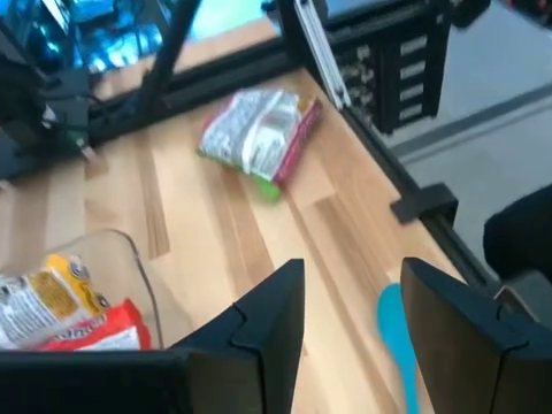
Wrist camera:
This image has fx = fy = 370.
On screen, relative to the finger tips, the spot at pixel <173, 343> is lower.
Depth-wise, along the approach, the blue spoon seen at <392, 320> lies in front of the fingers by 14.3 cm.
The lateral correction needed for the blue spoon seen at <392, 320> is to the right.
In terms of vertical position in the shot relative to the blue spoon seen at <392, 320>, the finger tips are further up.
